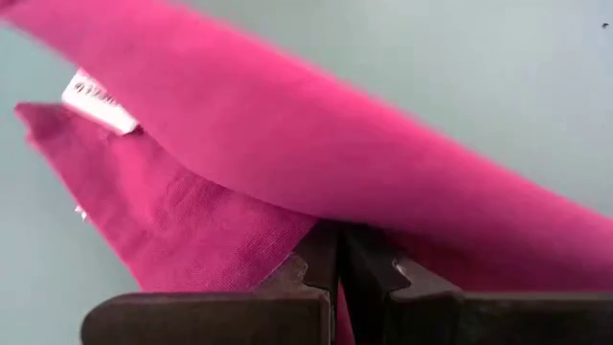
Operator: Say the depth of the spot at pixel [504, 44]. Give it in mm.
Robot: 120 mm.
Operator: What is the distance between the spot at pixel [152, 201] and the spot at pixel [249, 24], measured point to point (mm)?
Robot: 98 mm.
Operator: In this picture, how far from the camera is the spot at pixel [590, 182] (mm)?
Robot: 94 mm.
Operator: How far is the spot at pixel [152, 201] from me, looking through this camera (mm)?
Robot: 128 mm.
